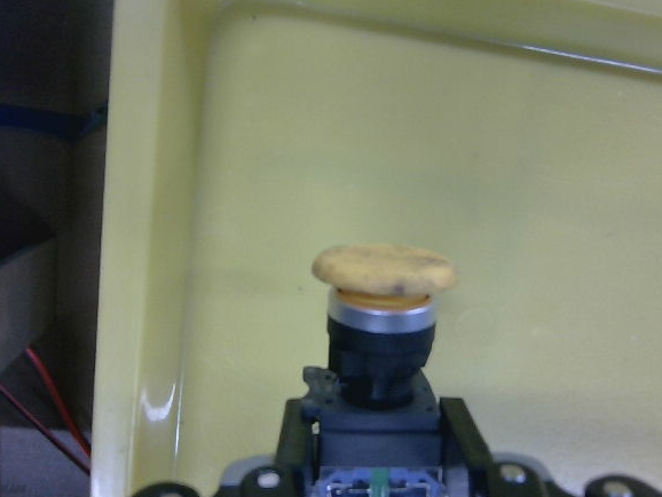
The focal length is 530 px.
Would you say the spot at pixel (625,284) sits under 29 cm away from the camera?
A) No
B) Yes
B)
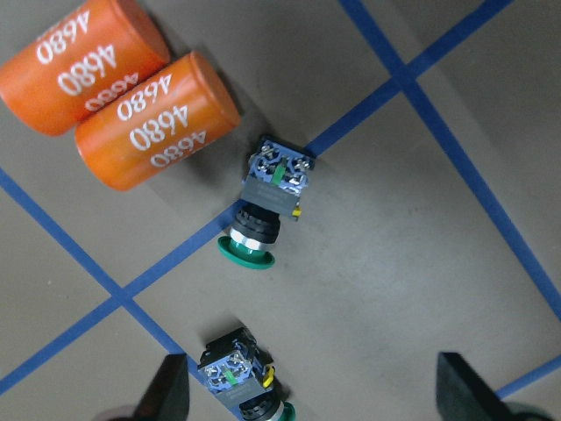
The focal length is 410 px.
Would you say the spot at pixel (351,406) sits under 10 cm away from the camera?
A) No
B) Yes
A)
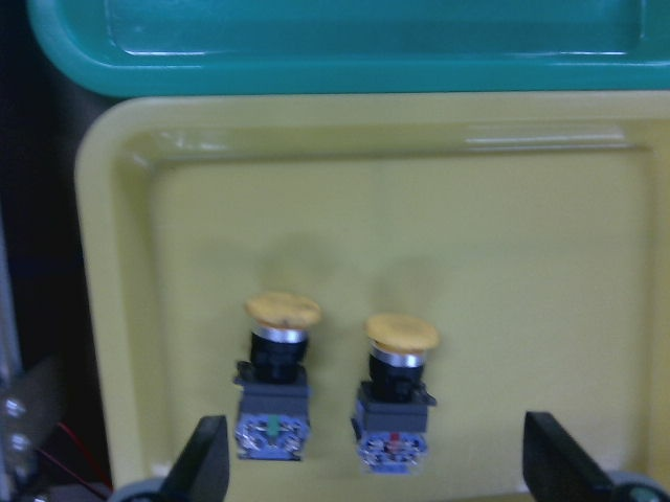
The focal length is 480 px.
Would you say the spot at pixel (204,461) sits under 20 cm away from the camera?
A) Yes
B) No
A)
